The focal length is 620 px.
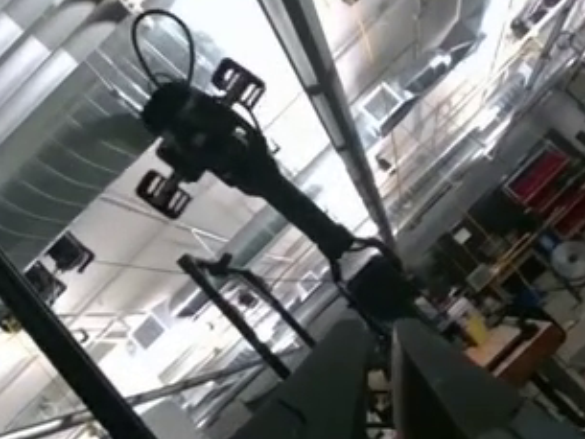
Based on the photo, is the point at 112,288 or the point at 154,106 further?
the point at 112,288

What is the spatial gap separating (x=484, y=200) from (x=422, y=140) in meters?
0.713

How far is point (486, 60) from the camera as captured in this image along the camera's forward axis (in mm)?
5209

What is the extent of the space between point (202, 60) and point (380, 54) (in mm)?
2025

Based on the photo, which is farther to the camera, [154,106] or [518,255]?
[518,255]

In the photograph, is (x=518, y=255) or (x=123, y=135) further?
(x=518, y=255)

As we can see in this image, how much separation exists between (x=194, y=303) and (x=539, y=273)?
2.826 m

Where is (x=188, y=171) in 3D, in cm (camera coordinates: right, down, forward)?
(-11.5, -5.3, 71.1)

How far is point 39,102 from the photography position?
2.459 meters

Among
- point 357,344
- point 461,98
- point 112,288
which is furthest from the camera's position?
point 461,98

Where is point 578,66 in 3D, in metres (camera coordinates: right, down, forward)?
(2.328, -1.248, 4.989)

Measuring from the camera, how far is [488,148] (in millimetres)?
5086

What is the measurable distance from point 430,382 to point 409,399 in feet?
0.041

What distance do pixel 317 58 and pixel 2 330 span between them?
2335mm

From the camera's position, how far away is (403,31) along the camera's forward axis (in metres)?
4.775

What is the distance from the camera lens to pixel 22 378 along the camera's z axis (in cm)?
406.0

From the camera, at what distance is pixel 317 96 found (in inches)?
135.86

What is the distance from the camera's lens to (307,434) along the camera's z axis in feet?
0.208

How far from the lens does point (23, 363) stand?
399.6cm

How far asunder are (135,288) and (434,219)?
2.460 metres

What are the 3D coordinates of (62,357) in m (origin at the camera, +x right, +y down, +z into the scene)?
(-0.313, 0.189, 0.859)

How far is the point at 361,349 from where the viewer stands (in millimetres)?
86

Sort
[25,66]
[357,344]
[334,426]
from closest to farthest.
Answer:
[334,426]
[357,344]
[25,66]
